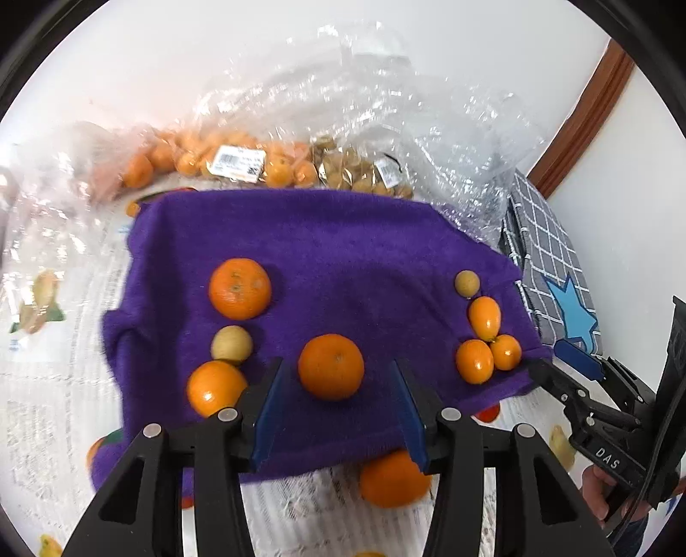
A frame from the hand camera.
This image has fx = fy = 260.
distance between the purple towel at (335,256) and point (470,312)	5.4 in
point (457,186) minus the purple towel at (335,256) depth	1.5 in
which farther point (470,312) vs point (411,498)	Point (470,312)
point (558,289) distance from viewpoint	11.8 in
distance from camera to point (461,150)	9.8 in
d(point (558,289), point (354,403))	14.2 in
true distance point (411,498) to point (461,150)	13.1 in
point (354,403) z distance from camera	6.4 in
